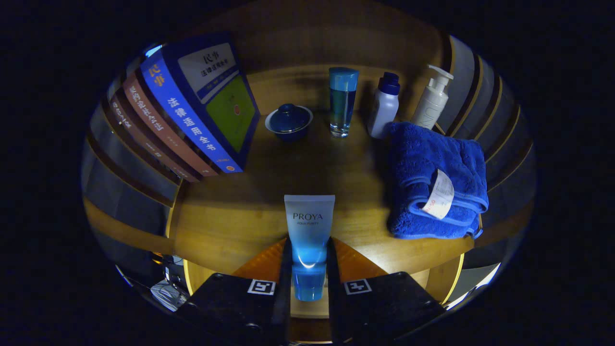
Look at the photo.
**What is the distance between the camera and the folded blue towel @ column 435, row 180? Measure in cm. Number only.**
13.2

**i need the depth for the blue tube @ column 309, row 226
Measure in cm. Number only.**
12.1

**10cm — is pixel column 177, row 157 closer than that to the camera?**
No.

**Is the gap between the camera and pixel column 240, row 172 smaller than 20cm?**
No.

**Quick one: depth of pixel column 370, row 192? Measure in cm. Number only.**
20.9

**If I'm looking through this camera, how far away is pixel column 359, row 183? Measure in cm. Number only.**
21.6

**Quick one: depth of pixel column 250, row 74? Measure in cm. Number only.**
21.5

**Estimate the camera's range to pixel column 255, row 210. Measure in cm. Number only.**
20.8

